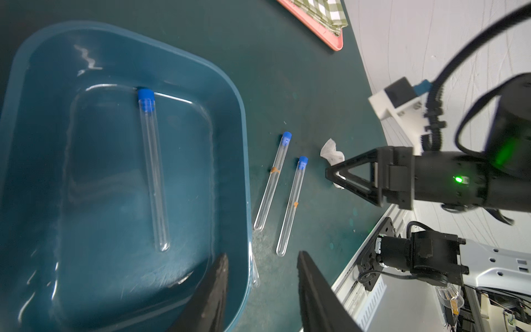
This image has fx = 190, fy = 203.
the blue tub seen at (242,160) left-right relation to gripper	left
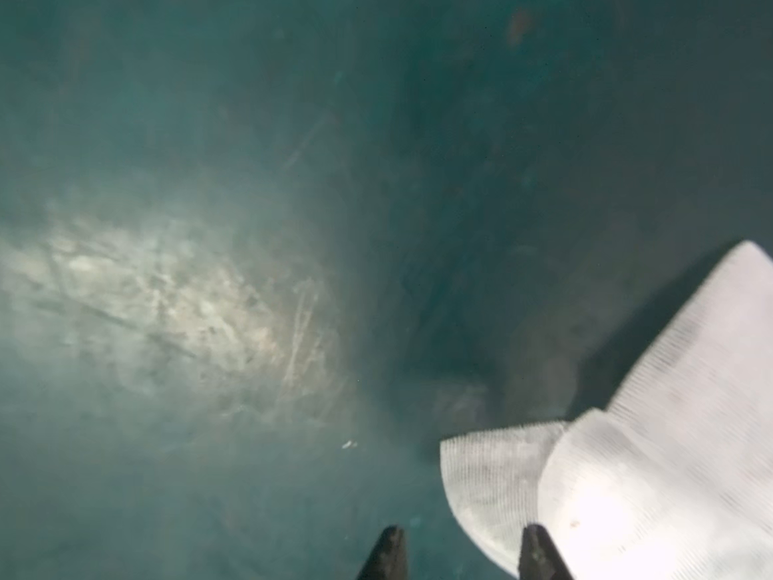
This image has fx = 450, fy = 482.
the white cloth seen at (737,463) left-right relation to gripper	right
